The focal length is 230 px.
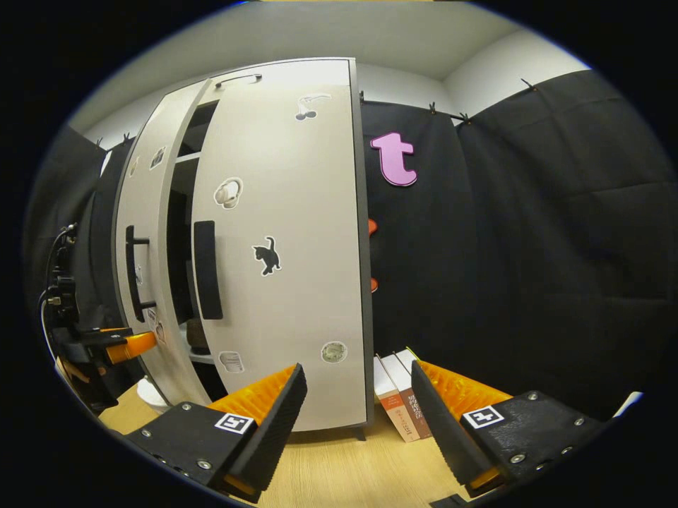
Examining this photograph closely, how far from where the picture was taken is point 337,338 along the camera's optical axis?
36.0cm

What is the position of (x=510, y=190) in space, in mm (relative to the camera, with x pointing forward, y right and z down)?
(758, 760, -329)

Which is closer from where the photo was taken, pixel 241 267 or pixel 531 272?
pixel 241 267

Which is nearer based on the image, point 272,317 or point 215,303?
point 215,303

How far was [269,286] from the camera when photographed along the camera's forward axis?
0.333 m

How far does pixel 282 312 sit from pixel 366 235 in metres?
0.197

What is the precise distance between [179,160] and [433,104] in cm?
133.8

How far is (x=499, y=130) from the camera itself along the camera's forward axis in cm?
74.2

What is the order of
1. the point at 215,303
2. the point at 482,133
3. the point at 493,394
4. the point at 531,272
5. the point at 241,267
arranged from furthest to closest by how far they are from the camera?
the point at 482,133, the point at 531,272, the point at 241,267, the point at 215,303, the point at 493,394

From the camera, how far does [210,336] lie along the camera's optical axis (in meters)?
0.313

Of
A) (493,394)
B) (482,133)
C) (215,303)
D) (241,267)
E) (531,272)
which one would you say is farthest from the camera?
(482,133)

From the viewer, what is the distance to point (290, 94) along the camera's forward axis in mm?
348

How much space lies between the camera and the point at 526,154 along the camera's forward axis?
2.066 ft

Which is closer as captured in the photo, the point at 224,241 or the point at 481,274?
the point at 224,241

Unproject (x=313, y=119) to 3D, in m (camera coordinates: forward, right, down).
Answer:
(0.355, -0.051, -0.287)

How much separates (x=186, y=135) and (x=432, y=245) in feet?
3.448

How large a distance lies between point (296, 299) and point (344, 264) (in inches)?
3.94

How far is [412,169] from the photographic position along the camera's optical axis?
3.044 ft

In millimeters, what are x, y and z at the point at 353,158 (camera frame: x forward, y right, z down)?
(370, 24, -194)

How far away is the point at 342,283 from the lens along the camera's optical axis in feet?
1.192

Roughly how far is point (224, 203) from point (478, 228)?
107.1 centimetres

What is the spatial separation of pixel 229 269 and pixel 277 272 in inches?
3.06

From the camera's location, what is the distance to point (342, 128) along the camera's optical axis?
36.6cm
